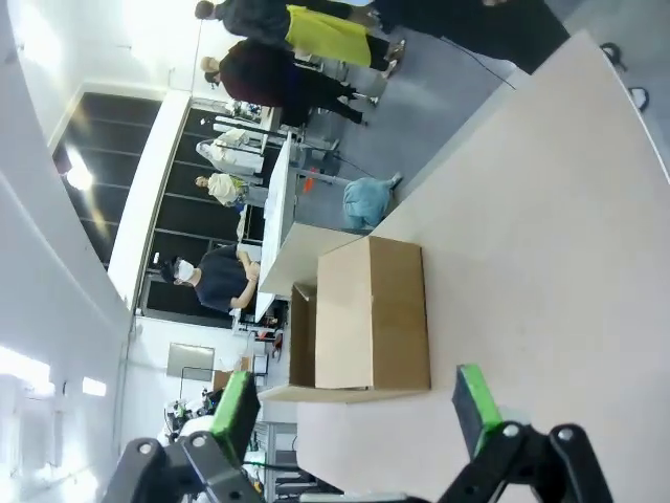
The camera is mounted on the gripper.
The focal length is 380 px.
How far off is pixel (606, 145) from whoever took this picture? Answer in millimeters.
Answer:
Looks like 318 millimeters.
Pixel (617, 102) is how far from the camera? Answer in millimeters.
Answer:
Its depth is about 298 millimeters.
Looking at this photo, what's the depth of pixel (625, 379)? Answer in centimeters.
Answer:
I'd say 26.9 centimeters.
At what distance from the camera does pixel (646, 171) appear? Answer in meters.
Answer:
The depth is 0.266 meters.
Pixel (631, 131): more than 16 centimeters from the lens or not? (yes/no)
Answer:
Yes.
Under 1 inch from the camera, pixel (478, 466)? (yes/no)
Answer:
No.
